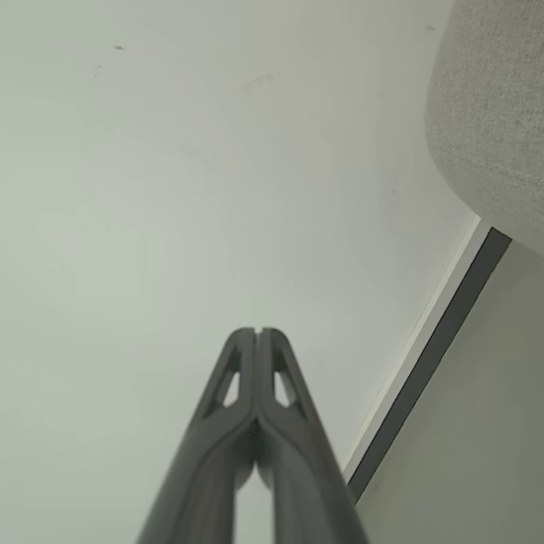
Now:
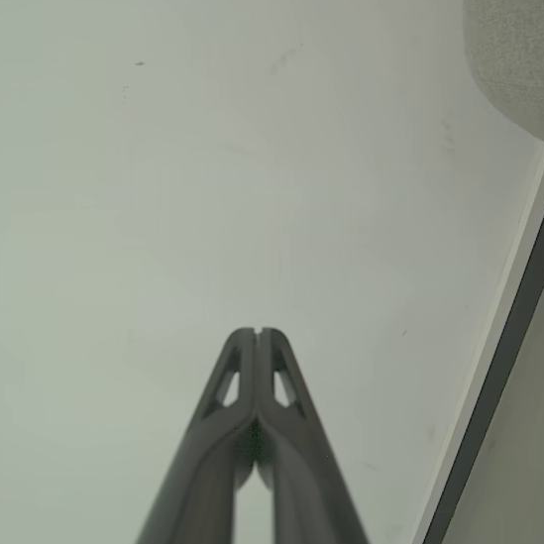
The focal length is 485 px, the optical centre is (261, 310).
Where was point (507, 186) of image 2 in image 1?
[436, 246]
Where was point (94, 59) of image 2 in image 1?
[72, 31]
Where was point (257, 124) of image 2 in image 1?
[221, 135]
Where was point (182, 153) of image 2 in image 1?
[142, 144]
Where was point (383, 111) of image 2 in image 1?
[341, 152]
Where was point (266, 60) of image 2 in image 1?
[242, 77]
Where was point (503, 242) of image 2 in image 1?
[424, 296]
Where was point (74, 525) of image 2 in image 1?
out of view
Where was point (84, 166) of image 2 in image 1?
[37, 133]
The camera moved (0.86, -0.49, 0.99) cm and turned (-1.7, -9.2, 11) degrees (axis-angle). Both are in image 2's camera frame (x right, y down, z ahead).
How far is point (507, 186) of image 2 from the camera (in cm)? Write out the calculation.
Match in image 1: (436, 246)
Lens distortion: small
Without the rotation = (436, 246) rotated by (1.7, 9.2, -11) degrees = (512, 183)
Disparity in x = 512 - 507 = 5 px, too small to triangulate
Estimated depth ≈ 64.4 cm
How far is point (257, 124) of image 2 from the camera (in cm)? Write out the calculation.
Match in image 1: (221, 135)
Lens distortion: small
Without the rotation = (221, 135) rotated by (1.7, 9.2, -11) degrees = (264, 123)
Disparity in x = 264 - 257 = 7 px, too small to triangulate
Estimated depth ≈ 59.1 cm
